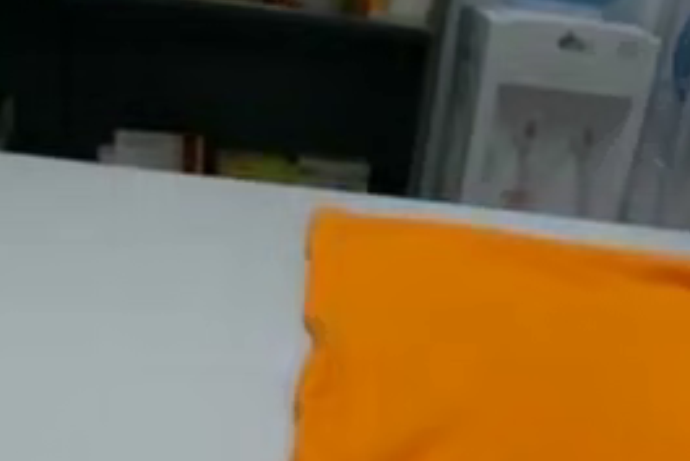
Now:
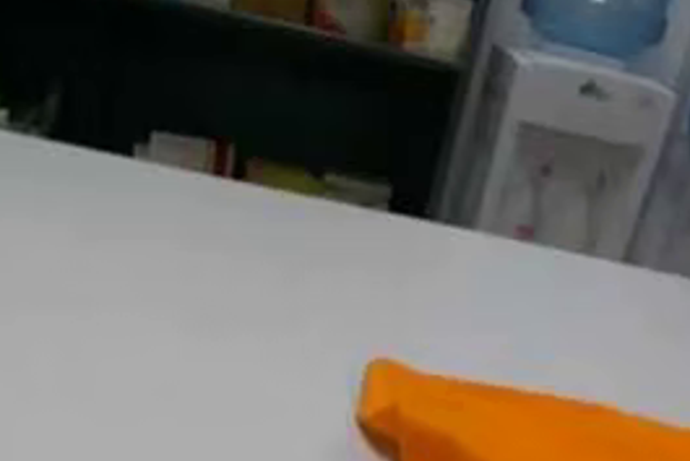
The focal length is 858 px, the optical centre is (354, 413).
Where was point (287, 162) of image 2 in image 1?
[259, 149]
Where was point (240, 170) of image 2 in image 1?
[211, 163]
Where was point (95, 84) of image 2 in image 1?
[51, 87]
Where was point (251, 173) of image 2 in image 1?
[222, 165]
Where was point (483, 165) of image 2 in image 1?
[463, 133]
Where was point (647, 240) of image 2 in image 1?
[640, 196]
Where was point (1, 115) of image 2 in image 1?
out of view
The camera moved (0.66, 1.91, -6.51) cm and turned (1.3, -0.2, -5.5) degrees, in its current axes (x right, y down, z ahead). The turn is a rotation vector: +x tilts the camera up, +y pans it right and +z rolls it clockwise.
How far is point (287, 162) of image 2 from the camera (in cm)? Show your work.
In image 1: (259, 149)
Lens distortion: small
With the camera's turn undone = (259, 149) rotated by (-1.3, 0.2, 5.5) degrees = (287, 163)
Parallax in y = 163 - 162 = 1 px, too small to triangulate
Estimated depth ~ 190.7 cm
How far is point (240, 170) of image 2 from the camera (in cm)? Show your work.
In image 1: (211, 163)
Lens distortion: small
With the camera's turn undone = (211, 163) rotated by (-1.3, 0.2, 5.5) degrees = (238, 172)
Parallax in x = 238 - 240 = -2 px, too small to triangulate
Estimated depth ~ 187.4 cm
